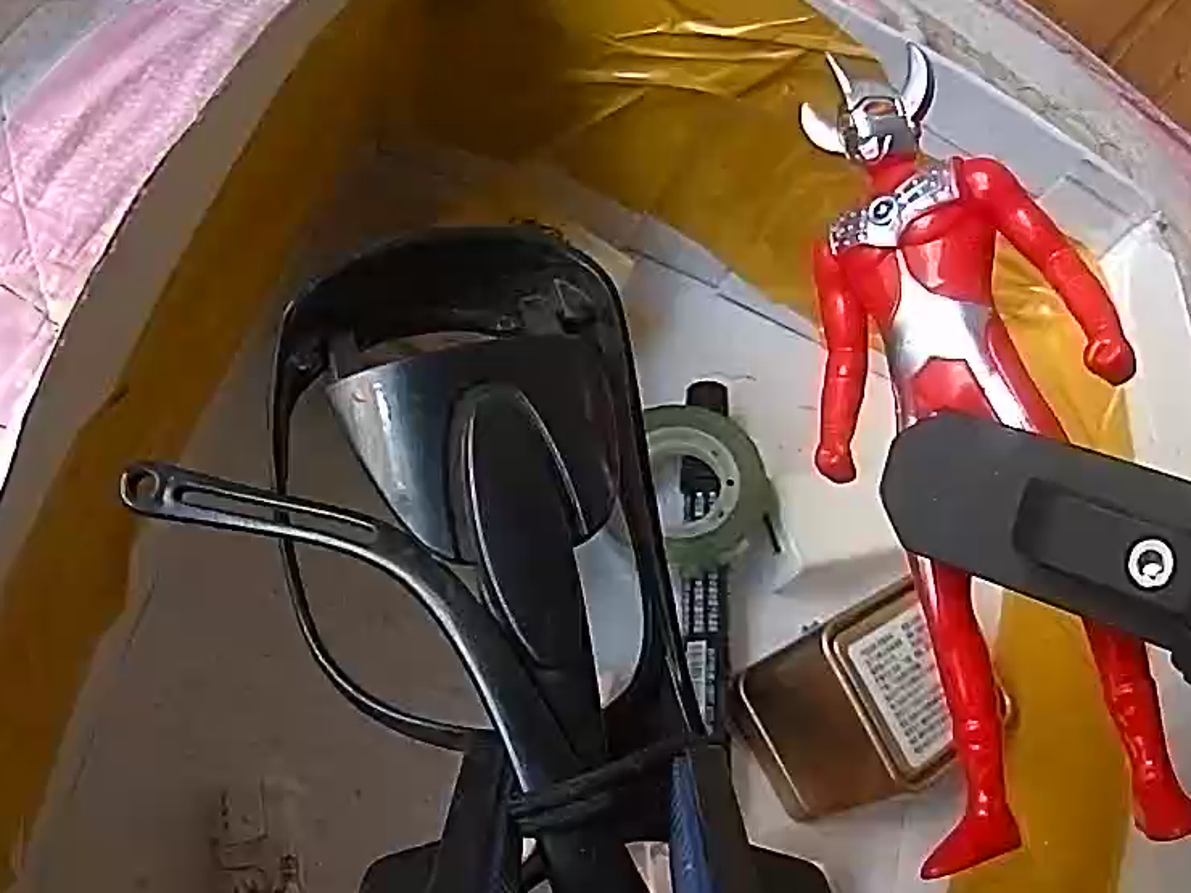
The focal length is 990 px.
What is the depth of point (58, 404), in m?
0.127
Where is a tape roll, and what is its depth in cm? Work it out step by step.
Location: (676, 432)
Edges: (697, 408), (728, 564)
Span in the image = √((728 − 697)² + (564 − 408)²) = 159 px
True span ≈ 4.5 cm
Depth = focal length × true span / span in the image = 990 × 4.5 / 159 = 28.0 cm
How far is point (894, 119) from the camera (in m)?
0.135
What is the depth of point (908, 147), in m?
0.134
